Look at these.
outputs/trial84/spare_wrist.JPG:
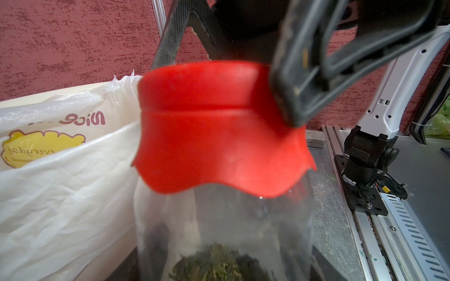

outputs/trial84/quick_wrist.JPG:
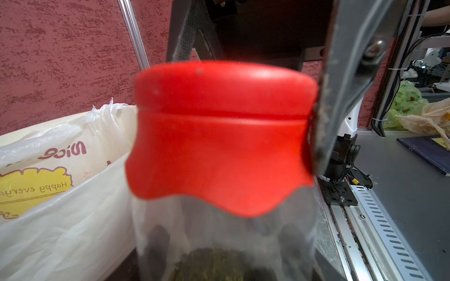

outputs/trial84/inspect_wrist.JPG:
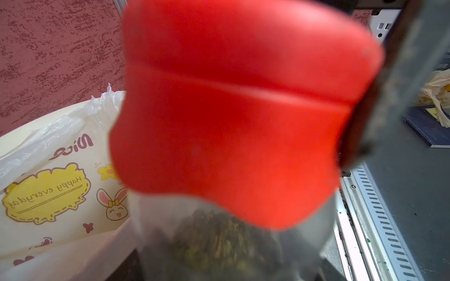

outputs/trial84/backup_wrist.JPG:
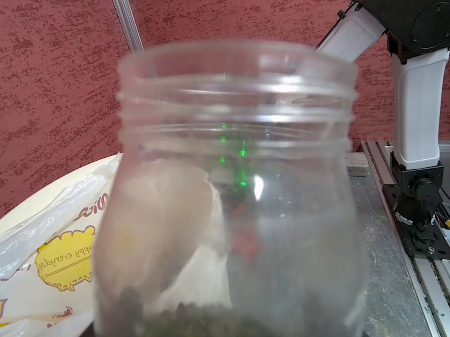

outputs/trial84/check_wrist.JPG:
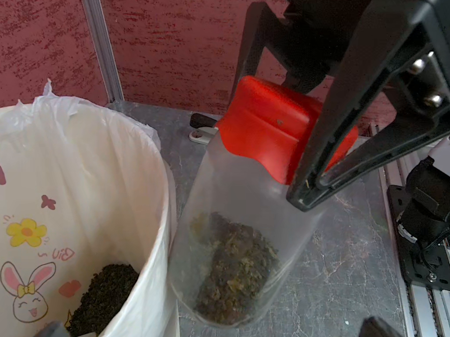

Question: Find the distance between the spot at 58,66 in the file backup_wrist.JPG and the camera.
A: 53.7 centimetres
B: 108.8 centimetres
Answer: A

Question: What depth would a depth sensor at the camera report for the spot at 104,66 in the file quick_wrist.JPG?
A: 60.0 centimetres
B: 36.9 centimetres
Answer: A

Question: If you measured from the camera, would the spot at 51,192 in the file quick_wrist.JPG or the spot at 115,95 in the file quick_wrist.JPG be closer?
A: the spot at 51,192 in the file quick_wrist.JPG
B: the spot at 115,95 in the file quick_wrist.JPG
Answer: A

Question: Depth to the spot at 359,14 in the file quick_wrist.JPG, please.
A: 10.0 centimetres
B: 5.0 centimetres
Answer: B

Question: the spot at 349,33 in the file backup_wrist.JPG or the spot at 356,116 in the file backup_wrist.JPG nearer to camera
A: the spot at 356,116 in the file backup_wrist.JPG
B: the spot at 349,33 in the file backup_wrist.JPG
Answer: B

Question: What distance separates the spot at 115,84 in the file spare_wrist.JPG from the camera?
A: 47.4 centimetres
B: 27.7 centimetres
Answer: B

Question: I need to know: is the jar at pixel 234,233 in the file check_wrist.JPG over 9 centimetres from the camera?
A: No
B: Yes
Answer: B

